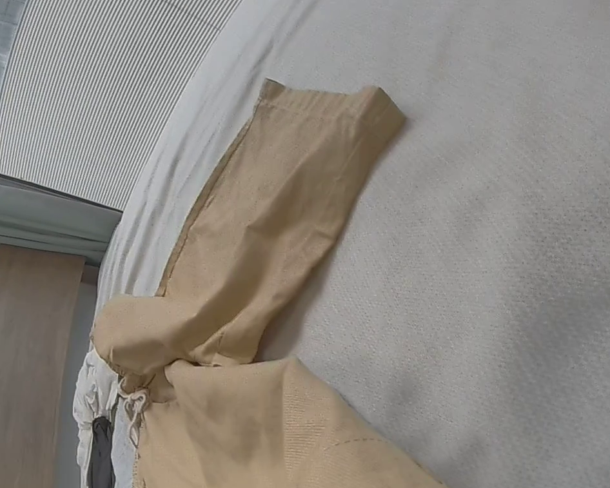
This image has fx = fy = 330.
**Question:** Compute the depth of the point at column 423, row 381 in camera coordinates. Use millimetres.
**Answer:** That's 129 millimetres.

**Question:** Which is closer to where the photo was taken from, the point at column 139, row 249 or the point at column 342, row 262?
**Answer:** The point at column 342, row 262 is closest.

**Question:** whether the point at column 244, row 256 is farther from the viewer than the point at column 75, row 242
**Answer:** No

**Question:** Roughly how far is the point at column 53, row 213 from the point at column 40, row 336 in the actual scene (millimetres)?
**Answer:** Just about 486 millimetres.

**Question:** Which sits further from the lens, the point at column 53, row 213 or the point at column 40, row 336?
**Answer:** the point at column 53, row 213

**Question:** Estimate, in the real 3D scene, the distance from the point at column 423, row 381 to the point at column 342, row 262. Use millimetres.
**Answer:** That's roughly 85 millimetres.

